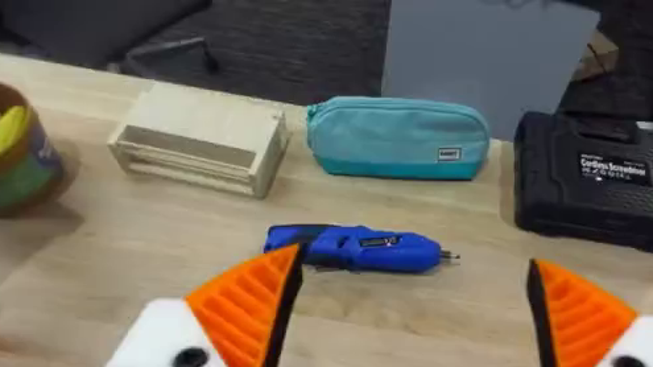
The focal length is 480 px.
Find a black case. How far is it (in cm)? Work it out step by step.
Pixel: (604, 178)
Opposite edges: (600, 240), (617, 129)
Apparent size = √((617 − 600)² + (240 − 129)²) = 112 px
Physical size ≈ 15.2 cm
Distance = focal length × physical size / apparent size = 480 × 15.2 / 112 = 65.1 cm
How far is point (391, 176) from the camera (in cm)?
65.3
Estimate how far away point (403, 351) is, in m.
0.533
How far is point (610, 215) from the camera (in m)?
0.585
